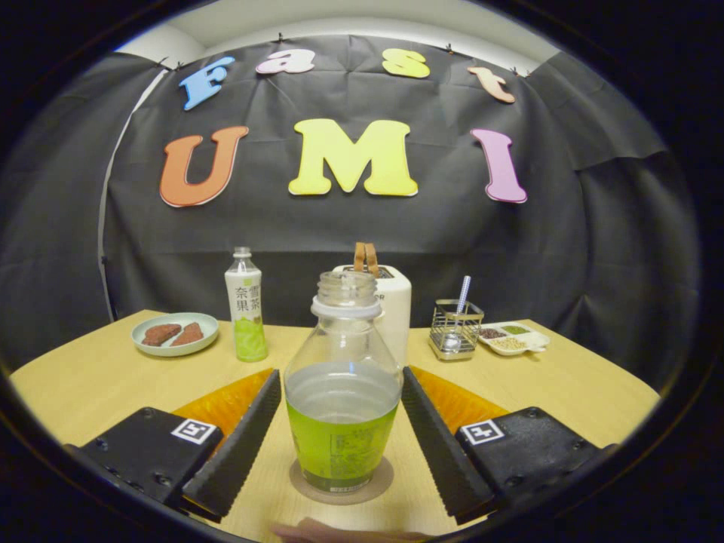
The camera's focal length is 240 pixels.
Q1. From the camera, how far is the white divided dish located at (514, 339) (mm)?
A1. 409 mm

Q2. Could you estimate how far the white cup-like container located at (397, 305) is from the camera (mm)?
A2. 325 mm

Q3. From this vantage point, how far off is the pale green plate located at (175, 334) (mm)?
A3. 395 mm

